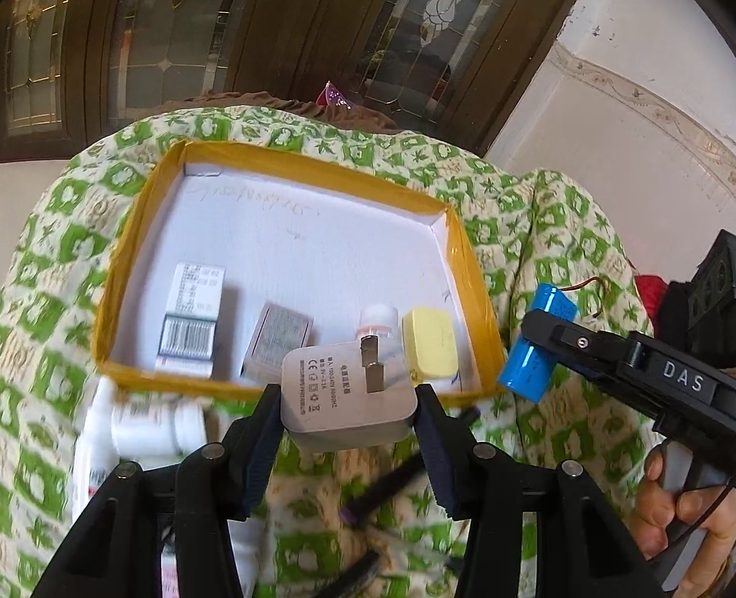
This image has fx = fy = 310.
### Could you estimate how far the grey box at (x=276, y=346) is from the camera? Use centimetres. Use a full sentence.
The distance from the camera to the grey box at (x=276, y=346) is 18.0cm.

### Could you estimate how far the white charger plug at (x=346, y=394) is from the camera? Use centimetres. Use a full sentence.
The distance from the camera to the white charger plug at (x=346, y=394) is 10.7cm.

### Could you estimate how far the barcoded box at (x=193, y=318) is from the camera? Use centimetres. Use a full sentence.
The distance from the camera to the barcoded box at (x=193, y=318) is 16.5cm.

### Could you estimate how far the point at (x=246, y=316) is from the camera? Use centimetres. Use a full sentence.
The distance from the camera to the point at (x=246, y=316) is 21.6cm.

### Could you estimate how far the yellow-rimmed tray at (x=127, y=263) is from the camera? Use centimetres. Use a full sentence.
The distance from the camera to the yellow-rimmed tray at (x=127, y=263) is 16.6cm.

### Could you estimate how far the yellow block at (x=430, y=341) is from the camera? Use centimetres. Use a full sentence.
The distance from the camera to the yellow block at (x=430, y=341) is 25.8cm.

